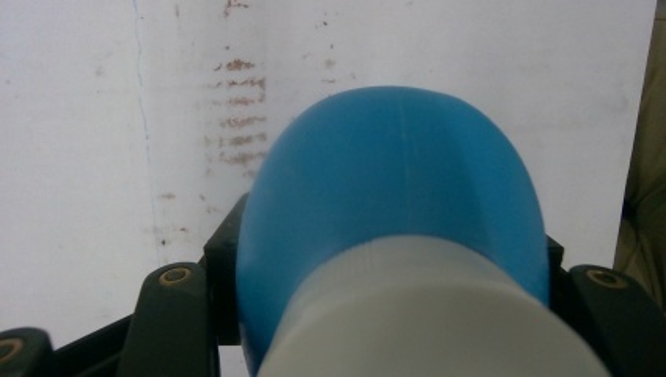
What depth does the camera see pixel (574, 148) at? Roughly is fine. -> 214 millimeters
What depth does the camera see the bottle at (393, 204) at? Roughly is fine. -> 81 millimeters
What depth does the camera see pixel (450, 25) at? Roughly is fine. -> 204 millimeters
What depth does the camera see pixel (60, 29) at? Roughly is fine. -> 210 millimeters
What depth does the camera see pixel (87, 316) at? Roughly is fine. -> 242 millimeters
